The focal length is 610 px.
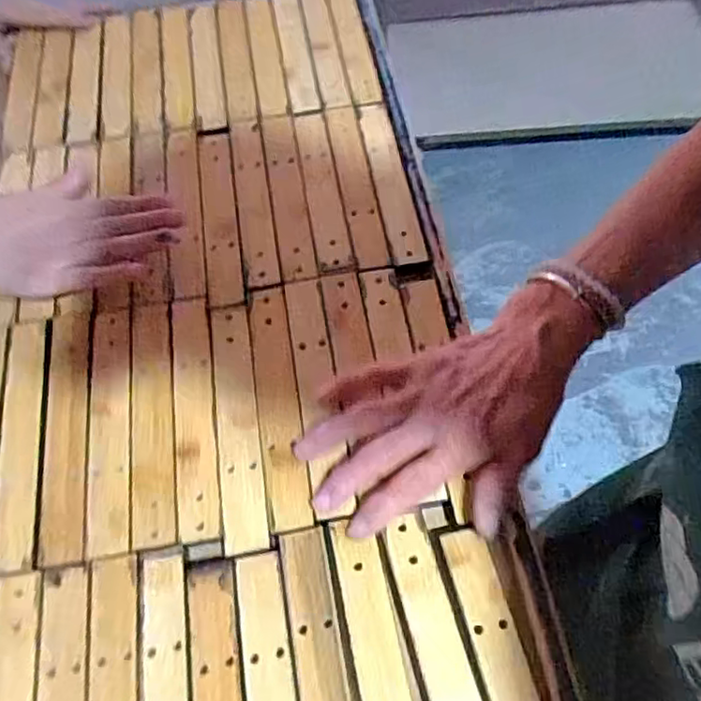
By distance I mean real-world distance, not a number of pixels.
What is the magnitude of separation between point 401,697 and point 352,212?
347 millimetres

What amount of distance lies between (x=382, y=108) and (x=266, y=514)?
0.385 metres

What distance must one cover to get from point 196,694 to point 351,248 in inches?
12.61

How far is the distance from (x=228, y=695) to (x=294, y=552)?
8.4cm

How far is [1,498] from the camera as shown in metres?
0.401

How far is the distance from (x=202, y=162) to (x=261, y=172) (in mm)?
53

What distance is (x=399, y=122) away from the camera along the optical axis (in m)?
0.542

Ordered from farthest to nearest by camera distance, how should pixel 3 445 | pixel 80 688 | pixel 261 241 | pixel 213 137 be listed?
pixel 213 137 → pixel 261 241 → pixel 3 445 → pixel 80 688

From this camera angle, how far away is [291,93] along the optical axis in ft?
1.874

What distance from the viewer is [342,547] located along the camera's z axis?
1.229 feet

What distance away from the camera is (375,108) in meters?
0.565

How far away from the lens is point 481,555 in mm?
364

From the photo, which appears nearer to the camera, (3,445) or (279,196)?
(3,445)

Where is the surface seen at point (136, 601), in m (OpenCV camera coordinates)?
(-0.129, 0.151, 0.366)

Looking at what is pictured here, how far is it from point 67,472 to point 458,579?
266 millimetres

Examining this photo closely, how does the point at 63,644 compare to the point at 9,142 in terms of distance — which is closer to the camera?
the point at 63,644

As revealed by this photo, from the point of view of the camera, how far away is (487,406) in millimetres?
375

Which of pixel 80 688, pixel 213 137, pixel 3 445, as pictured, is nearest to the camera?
pixel 80 688

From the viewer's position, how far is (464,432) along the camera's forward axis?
0.376 metres

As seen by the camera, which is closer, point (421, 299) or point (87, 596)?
point (87, 596)

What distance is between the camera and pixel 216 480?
398 millimetres

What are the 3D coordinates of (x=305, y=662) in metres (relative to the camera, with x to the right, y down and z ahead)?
(-0.025, 0.178, 0.346)

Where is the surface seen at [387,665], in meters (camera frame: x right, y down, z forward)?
(0.021, 0.180, 0.346)
